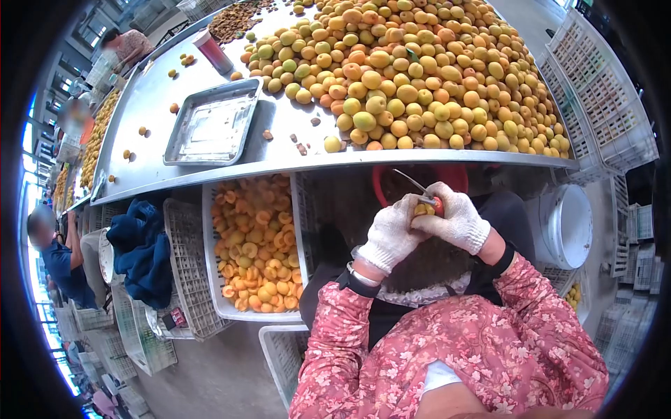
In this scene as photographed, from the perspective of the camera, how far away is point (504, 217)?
367 mm

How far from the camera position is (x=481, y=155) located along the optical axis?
381 millimetres

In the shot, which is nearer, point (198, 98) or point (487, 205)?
point (487, 205)

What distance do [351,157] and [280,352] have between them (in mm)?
659

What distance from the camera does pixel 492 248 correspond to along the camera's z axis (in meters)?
0.268

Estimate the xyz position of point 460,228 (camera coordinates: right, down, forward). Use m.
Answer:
(0.170, 0.028, 0.279)

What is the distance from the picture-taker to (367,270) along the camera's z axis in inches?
12.61

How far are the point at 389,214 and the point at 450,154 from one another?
210mm

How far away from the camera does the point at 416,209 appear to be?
1.045 feet

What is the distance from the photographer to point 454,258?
77.5cm

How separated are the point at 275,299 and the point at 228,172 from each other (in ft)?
1.318

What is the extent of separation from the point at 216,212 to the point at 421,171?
0.758 meters

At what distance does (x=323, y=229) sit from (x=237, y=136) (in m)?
0.470

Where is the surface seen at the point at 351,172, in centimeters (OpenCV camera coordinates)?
(2.9, -14.7, 86.4)

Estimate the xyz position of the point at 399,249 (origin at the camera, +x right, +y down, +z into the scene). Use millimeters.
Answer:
(83, 61, 311)

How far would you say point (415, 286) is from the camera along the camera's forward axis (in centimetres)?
77.2

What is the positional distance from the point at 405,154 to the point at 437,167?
0.367 m

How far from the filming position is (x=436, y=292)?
576 mm

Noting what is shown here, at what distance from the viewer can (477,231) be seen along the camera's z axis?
275 millimetres
